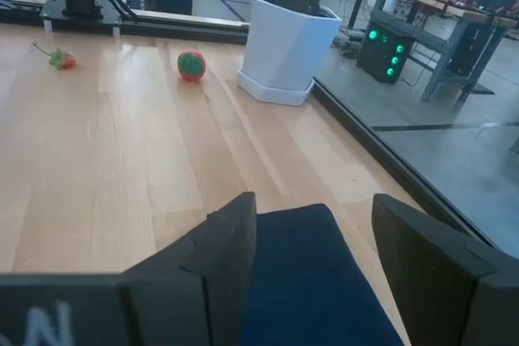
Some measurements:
<question>Is the white pot at 291,36 within a radius of 0.7 meters around the gripper fingertips? (yes/no)</question>
<answer>yes</answer>
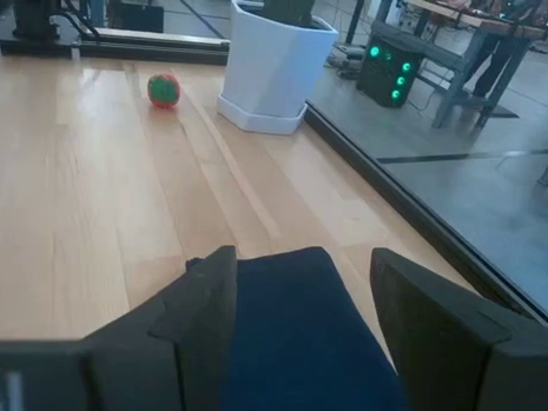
<question>Is the white pot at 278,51 within a radius of 0.2 meters around the gripper fingertips? (yes/no)</question>
<answer>no</answer>
